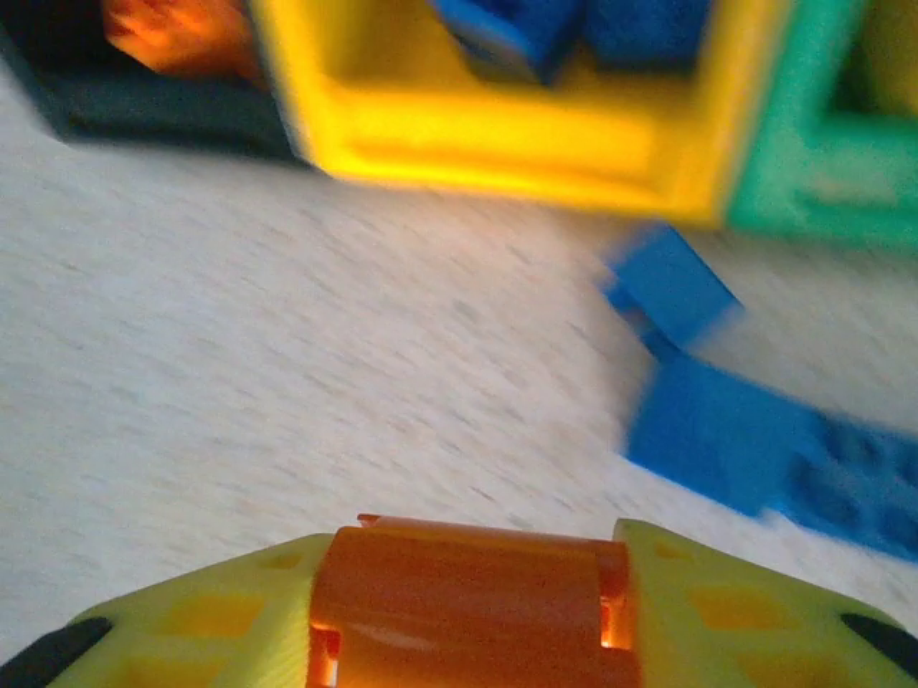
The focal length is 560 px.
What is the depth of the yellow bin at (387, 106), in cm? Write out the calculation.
Physical span ≈ 12.4 cm
Edges: (286, 113), (755, 113)
Span in the image = 755 − 286 = 469 px
Distance from the camera = focal length × physical span / span in the image = 560 × 12.4 / 469 = 14.8 cm
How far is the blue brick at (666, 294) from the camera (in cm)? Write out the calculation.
Physical span ≈ 2.9 cm
Edges: (628, 252), (702, 334)
Span in the image = √((702 − 628)² + (334 − 252)²) = 110 px
Distance from the camera = focal length × physical span / span in the image = 560 × 2.9 / 110 = 14.8 cm
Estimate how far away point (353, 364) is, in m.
0.207
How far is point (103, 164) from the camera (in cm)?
24.6
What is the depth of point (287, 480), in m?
0.213
